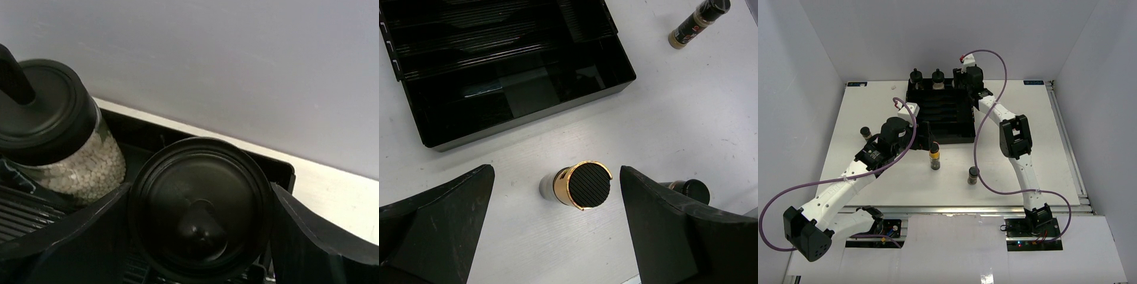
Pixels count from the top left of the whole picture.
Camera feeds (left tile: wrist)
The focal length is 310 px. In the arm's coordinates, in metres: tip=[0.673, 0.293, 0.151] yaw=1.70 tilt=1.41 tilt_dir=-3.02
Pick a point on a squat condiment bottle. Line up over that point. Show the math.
Squat condiment bottle: at (199, 209)
Where the gripper would land: (202, 192)
Gap right in the image ≈ 0.000 m
Gap up in the image ≈ -0.018 m
Image right, in the arm's axes = (cos(yaw), sin(yaw)) = (cos(1.70), sin(1.70)) = (-0.129, 0.992)
Image up, in the arm's axes = (-sin(yaw), cos(yaw)) = (-0.992, -0.129)
Move = gap right × image right + gap up × image up = 0.000 × (-0.129, 0.992) + (-0.018) × (-0.992, -0.129) = (0.018, 0.002) m
Goal = tip + move = (0.673, 0.293) + (0.018, 0.002) = (0.691, 0.295) m
Distance to move = √(0.018² + 0.002²) = 0.018 m
Already lined up (within 0.02 m)? 0.018 < 0.02, so yes
